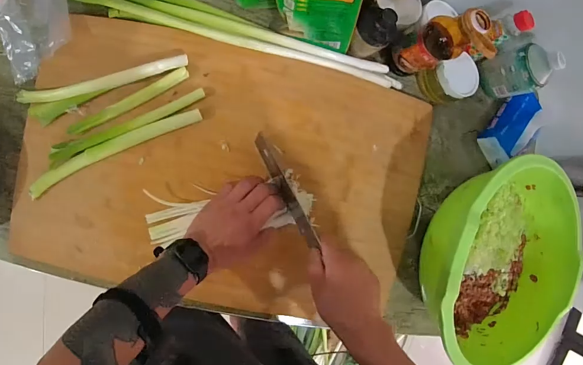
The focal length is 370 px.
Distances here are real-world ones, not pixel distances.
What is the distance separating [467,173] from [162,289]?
59.1 centimetres

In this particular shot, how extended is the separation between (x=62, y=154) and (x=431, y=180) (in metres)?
0.615

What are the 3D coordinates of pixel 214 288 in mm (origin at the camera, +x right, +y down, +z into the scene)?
(-114, 159, 524)

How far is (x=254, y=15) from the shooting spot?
0.555 meters

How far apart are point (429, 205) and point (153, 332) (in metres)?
0.502

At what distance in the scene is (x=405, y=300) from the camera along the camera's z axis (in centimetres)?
62.3

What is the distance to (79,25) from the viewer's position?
46.6cm

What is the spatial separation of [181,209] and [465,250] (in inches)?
15.89

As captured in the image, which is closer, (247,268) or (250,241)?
(250,241)

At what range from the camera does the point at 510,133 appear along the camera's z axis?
1.942 feet

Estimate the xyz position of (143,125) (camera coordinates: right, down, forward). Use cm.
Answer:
(-21.1, -8.5, 49.3)

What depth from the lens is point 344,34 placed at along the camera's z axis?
507 millimetres

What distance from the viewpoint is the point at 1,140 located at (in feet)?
1.478

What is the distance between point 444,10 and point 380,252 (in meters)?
0.420

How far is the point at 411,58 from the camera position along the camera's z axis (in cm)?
53.5

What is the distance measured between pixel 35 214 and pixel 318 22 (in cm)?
52.1

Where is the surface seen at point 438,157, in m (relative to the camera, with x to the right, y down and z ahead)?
(0.272, -0.048, 0.632)

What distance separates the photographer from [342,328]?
408mm

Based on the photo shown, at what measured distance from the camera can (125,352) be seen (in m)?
0.303
